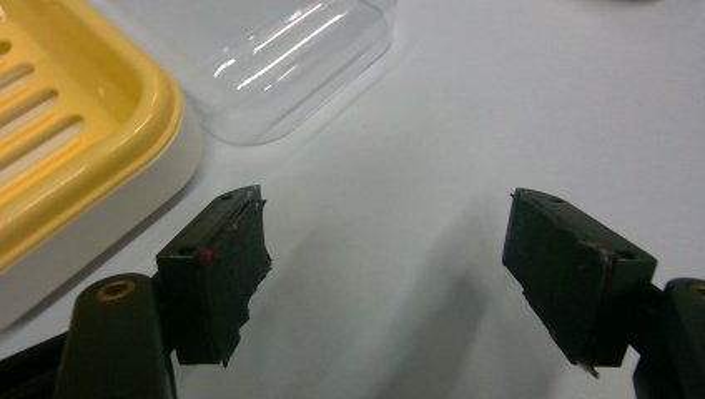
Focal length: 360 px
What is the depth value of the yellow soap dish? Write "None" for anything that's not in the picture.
about 5.2in
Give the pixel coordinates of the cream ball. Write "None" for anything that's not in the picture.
None
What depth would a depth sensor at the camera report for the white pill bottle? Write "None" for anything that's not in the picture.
None
